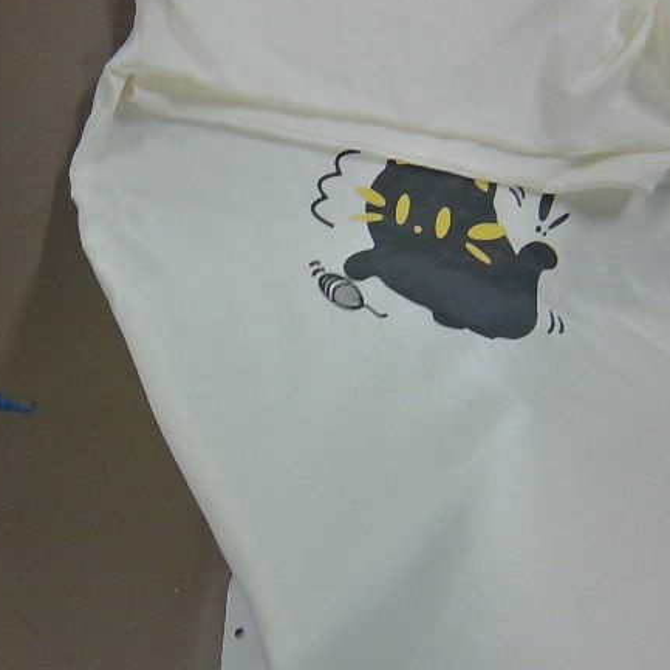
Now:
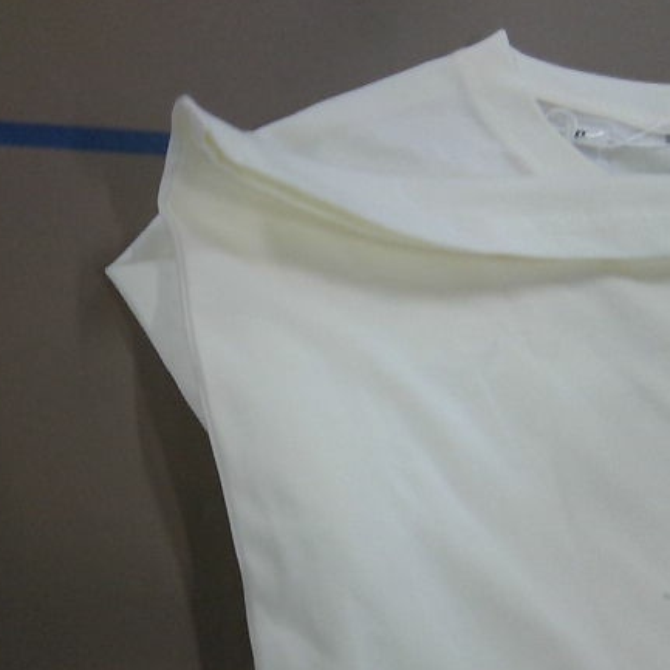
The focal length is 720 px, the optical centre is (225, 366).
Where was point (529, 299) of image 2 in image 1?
out of view
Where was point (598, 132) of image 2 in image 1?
out of view
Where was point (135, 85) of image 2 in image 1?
out of view
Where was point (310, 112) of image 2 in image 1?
out of view
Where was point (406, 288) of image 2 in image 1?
out of view
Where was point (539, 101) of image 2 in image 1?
out of view
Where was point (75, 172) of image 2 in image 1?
out of view
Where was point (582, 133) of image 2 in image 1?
out of view
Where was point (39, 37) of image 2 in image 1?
out of view
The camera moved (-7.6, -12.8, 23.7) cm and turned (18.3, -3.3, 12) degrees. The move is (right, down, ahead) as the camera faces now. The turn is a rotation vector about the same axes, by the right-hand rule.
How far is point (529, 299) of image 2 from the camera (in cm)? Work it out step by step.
In image 1: out of view, so can't triangulate
Depth ≈ 26.5 cm
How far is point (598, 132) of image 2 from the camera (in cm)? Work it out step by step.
In image 1: out of view, so can't triangulate
Depth ≈ 30.2 cm
